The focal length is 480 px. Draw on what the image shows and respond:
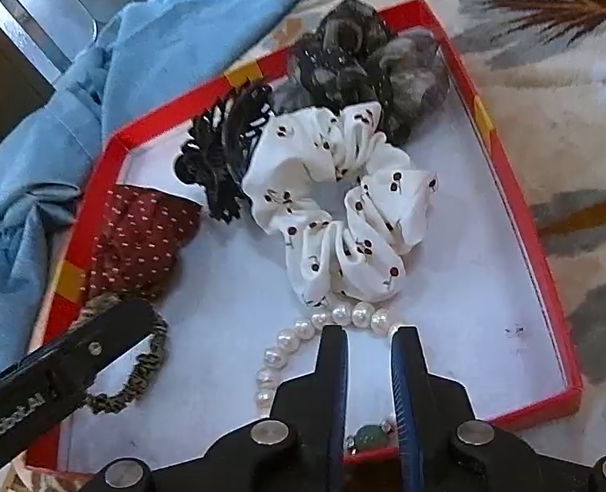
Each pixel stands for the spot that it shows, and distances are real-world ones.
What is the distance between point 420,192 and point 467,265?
3.5 cm

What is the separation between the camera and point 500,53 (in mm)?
248

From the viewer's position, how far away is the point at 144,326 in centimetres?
19.3

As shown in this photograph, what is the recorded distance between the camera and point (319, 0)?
0.40m

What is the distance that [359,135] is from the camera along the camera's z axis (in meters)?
0.19

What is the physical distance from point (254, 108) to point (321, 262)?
4.87 inches

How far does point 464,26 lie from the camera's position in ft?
0.93

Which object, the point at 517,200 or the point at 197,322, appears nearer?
the point at 517,200

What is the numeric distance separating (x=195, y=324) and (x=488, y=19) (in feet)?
0.86

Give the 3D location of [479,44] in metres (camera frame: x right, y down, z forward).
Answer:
(0.109, -0.127, 0.264)

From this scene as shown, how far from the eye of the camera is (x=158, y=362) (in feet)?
0.75

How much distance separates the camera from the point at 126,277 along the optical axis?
22.0 cm

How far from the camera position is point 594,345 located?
143mm

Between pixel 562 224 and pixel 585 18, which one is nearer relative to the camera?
pixel 562 224

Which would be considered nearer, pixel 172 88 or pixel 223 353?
pixel 223 353

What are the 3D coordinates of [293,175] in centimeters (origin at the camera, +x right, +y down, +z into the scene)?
(-0.4, -2.8, 18.7)

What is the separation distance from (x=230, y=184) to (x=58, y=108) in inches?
12.34

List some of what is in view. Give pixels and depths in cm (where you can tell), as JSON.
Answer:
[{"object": "pearl bracelet", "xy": [288, 341]}, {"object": "white scrunchie", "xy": [340, 202], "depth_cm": 19.9}]
